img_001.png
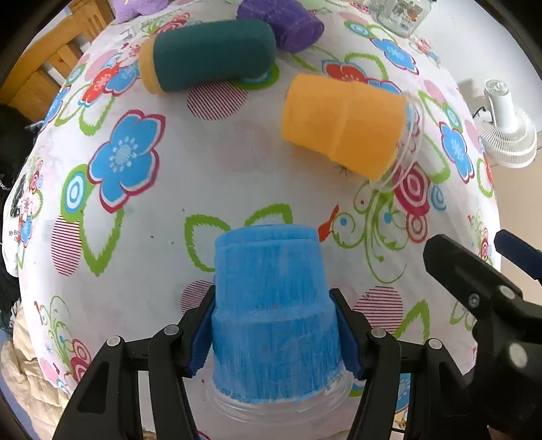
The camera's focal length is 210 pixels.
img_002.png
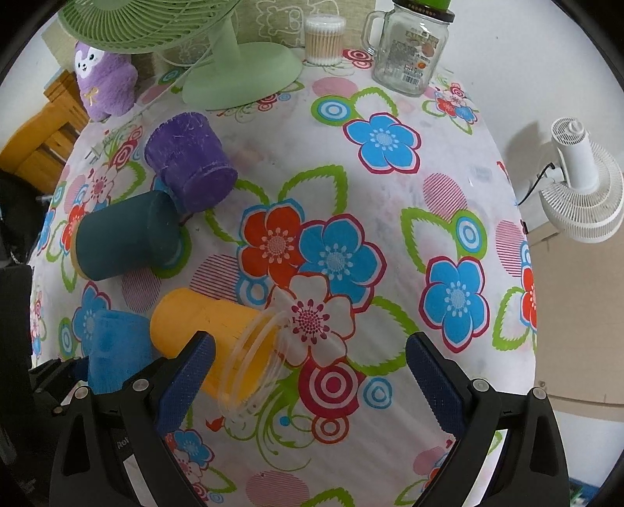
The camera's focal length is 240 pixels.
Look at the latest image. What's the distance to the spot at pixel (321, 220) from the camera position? Around 19.7cm
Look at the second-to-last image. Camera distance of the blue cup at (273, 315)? Around 7.2cm
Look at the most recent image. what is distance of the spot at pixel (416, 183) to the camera Around 20.6cm
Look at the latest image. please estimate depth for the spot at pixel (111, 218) Around 14.4cm
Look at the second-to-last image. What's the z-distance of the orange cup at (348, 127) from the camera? Around 10.1cm
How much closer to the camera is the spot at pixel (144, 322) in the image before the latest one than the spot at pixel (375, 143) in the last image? 8.8cm
